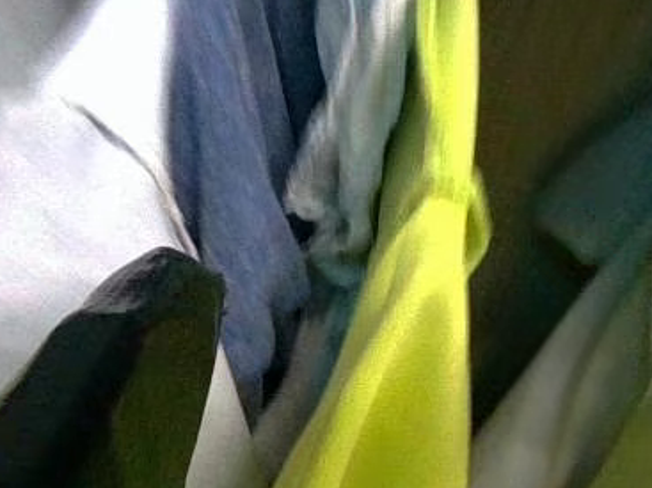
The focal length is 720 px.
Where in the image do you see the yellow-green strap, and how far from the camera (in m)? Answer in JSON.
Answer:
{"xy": [397, 426], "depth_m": 0.121}

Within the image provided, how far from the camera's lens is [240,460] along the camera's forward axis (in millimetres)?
146

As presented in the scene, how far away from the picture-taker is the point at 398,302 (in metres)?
0.128

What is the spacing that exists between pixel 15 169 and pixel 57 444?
0.079m

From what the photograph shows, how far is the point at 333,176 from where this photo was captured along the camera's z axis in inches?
6.75

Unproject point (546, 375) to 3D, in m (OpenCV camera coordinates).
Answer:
(0.130, 0.077, 0.411)

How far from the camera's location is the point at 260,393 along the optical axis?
15.7 centimetres

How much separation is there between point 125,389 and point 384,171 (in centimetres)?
10.9

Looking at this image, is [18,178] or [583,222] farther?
[583,222]

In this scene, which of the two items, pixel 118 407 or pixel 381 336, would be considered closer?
pixel 118 407

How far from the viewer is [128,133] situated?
5.08 inches

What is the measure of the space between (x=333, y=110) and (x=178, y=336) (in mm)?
91

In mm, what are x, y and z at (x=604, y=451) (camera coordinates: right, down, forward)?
(148, 110, 366)

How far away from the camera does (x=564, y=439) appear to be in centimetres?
39.2

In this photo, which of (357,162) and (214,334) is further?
(357,162)

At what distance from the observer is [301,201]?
0.169m

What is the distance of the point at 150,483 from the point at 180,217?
70 millimetres

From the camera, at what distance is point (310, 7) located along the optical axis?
0.170 meters
